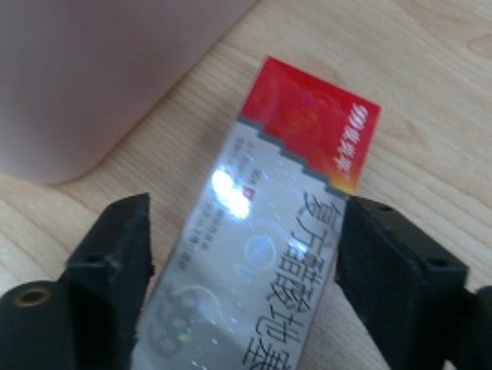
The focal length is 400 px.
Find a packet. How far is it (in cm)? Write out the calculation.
Pixel: (227, 317)
Edge pixels: (179, 239), (316, 306)
Size in pixels = √((316 - 179)² + (306 - 239)²) = 153 px
True size ≈ 3.9 cm
Depth = focal length × true size / size in pixels = 400 × 3.9 / 153 = 10.2 cm
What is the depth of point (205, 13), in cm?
13.7
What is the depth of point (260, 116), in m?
0.12
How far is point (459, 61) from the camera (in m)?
0.16
